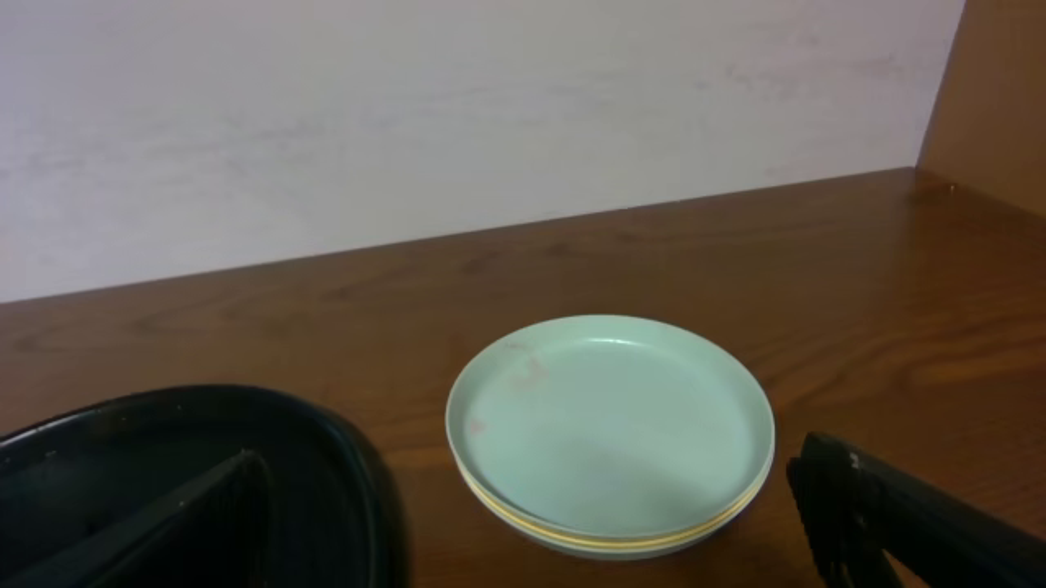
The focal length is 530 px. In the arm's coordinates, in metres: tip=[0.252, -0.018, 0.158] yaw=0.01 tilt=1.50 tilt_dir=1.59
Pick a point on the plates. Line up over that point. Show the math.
Plates: pixel (608, 428)
Where the gripper would land: below the image
Gap right in the image: about 0.037 m
Gap up in the image: about 0.181 m
Image right, in the arm's axes = (cos(yaw), sin(yaw)) = (cos(0.01), sin(0.01)) = (1.000, 0.010)
Image up, in the arm's axes = (-sin(yaw), cos(yaw)) = (-0.010, 1.000)
Move = gap right * image right + gap up * image up = 0.037 * (1.000, 0.010) + 0.181 * (-0.010, 1.000) = (0.035, 0.181) m
New position = tip + move = (0.252, -0.018) + (0.035, 0.181) = (0.287, 0.163) m
Distance to move = sqrt(0.035^2 + 0.181^2) = 0.184 m
Already lined up (within 0.02 m)? 0.184 >= 0.02, so no
